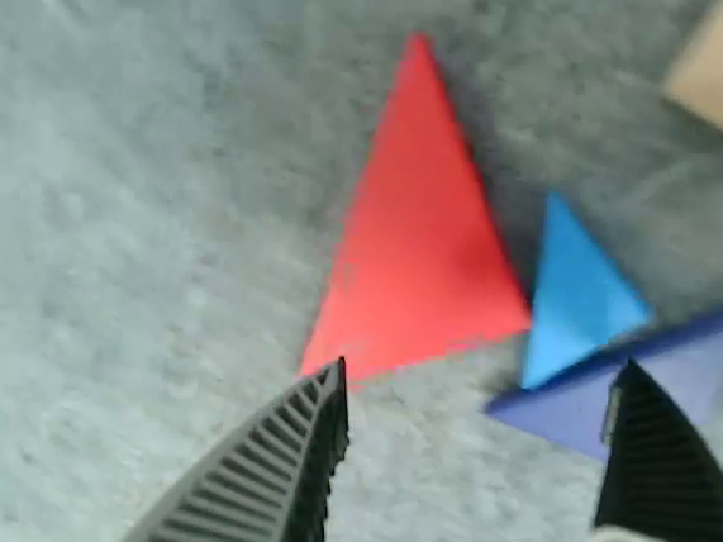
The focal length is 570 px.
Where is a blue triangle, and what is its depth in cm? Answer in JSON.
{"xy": [576, 298], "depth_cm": 13.7}
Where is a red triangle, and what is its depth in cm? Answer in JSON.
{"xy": [418, 253], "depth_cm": 14.4}
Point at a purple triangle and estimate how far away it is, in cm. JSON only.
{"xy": [690, 359], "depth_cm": 13.7}
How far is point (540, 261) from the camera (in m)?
0.146
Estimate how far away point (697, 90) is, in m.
0.122
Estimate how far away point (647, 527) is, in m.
0.081
